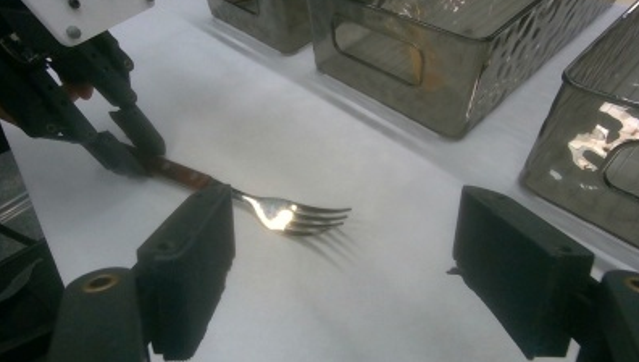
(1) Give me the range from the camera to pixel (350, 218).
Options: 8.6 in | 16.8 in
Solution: 8.6 in
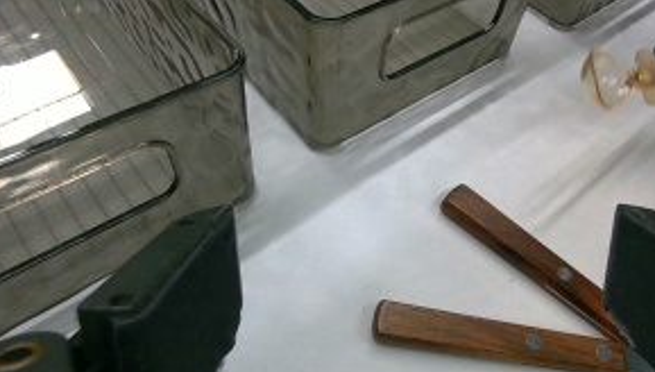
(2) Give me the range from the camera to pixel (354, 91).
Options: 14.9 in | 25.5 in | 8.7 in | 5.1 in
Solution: 8.7 in
